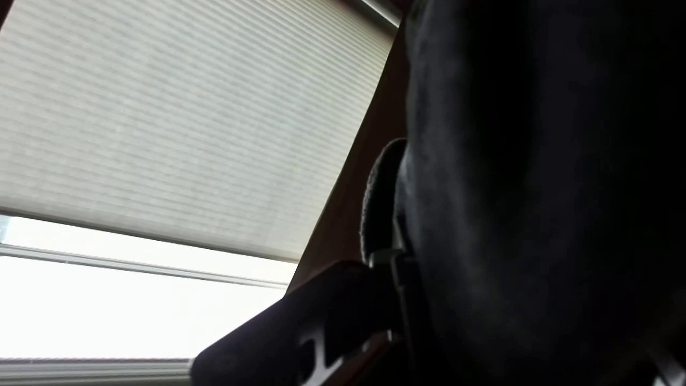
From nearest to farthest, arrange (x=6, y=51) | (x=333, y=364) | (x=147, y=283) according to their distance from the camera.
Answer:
(x=333, y=364) < (x=6, y=51) < (x=147, y=283)

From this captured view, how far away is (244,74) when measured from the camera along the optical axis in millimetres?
1050

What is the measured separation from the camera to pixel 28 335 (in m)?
1.133

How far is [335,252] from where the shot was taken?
1.337 m

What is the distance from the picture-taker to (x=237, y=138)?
3.635 feet

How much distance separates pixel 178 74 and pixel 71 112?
0.251m

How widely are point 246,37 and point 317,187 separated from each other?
50.1 centimetres

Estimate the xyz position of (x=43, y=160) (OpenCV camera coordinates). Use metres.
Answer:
(-0.701, -0.081, 0.915)

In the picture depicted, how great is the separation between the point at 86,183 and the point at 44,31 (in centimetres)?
34.9

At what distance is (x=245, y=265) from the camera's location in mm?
1342

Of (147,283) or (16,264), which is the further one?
(147,283)

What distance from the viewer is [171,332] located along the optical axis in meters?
1.338

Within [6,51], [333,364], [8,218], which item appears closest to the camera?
[333,364]

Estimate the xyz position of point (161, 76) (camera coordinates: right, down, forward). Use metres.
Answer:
(-0.448, -0.289, 0.960)

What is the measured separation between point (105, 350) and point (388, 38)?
4.331 feet

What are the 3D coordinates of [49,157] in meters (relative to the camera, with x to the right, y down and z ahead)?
(-0.690, -0.088, 0.917)

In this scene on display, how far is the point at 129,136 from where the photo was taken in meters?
0.979

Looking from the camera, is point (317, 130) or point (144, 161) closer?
point (144, 161)

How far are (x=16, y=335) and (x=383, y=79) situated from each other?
126.9cm

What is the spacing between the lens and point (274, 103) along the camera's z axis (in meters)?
1.119

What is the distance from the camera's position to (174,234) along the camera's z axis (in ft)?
3.769

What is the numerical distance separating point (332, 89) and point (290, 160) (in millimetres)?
248

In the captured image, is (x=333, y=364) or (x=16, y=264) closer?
(x=333, y=364)
